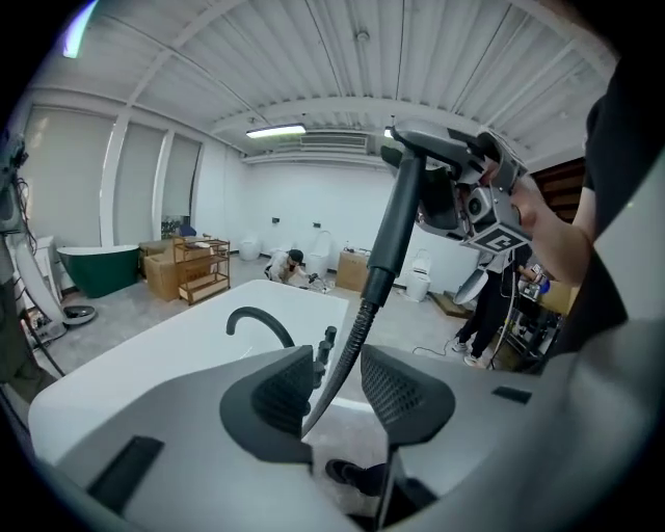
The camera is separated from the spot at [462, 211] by 15.0 cm.
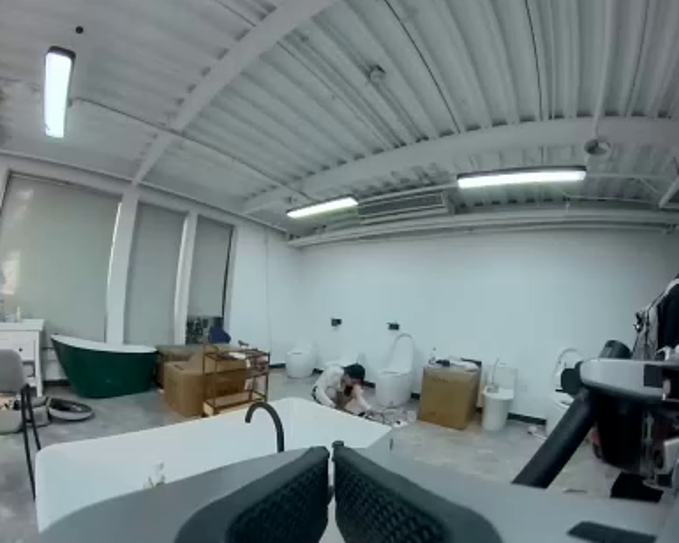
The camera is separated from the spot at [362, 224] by 440.8 cm.
